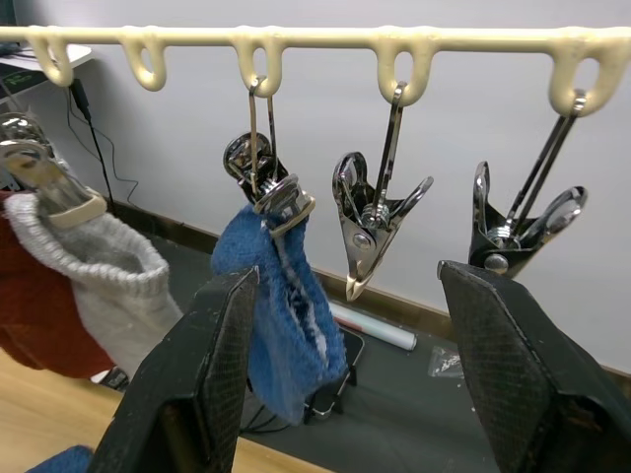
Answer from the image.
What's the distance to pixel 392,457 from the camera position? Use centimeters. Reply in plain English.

Relative to the camera, pixel 392,457 sits at a depth of 80.9 centimeters.

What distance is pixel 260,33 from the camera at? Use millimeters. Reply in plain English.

The distance from the camera to pixel 260,33 is 110 millimeters.

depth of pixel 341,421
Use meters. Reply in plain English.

Pixel 341,421 appears at a camera distance of 0.858 meters.

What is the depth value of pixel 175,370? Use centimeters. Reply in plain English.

Measured from the camera, pixel 175,370 is 6.4 centimeters away.

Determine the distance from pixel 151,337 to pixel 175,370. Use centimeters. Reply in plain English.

Measured in 3D, the distance from pixel 151,337 to pixel 175,370 is 15.0 centimeters.

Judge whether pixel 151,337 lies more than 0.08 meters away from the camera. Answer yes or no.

yes

